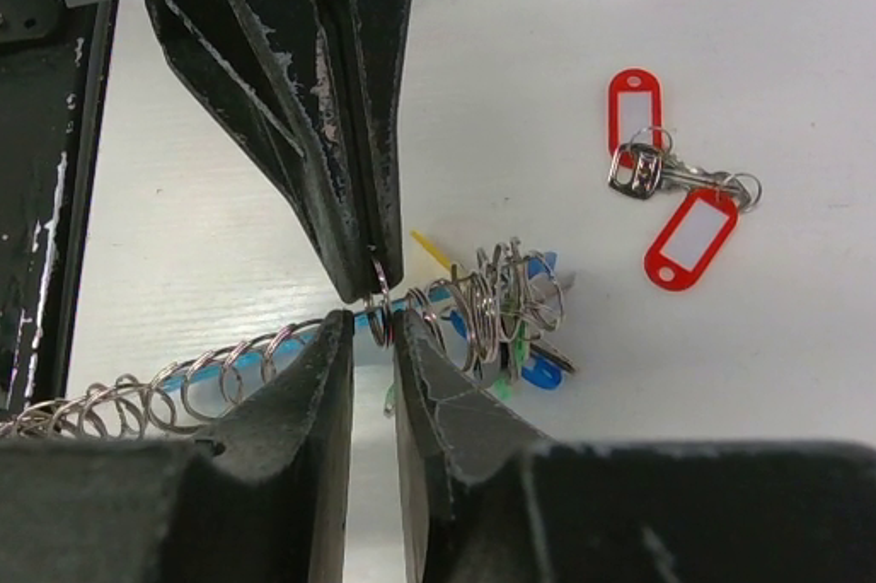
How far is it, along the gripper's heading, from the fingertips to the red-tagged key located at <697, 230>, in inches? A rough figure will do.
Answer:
Roughly 4 in ahead of the tips.
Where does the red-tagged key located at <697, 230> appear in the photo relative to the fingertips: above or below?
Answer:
In the photo, the red-tagged key located at <697, 230> is above the fingertips.
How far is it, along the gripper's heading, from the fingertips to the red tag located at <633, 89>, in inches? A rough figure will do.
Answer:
Roughly 6 in ahead of the tips.
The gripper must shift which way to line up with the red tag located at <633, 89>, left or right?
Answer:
Confirmed: right.
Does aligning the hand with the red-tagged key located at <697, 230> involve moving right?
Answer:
yes
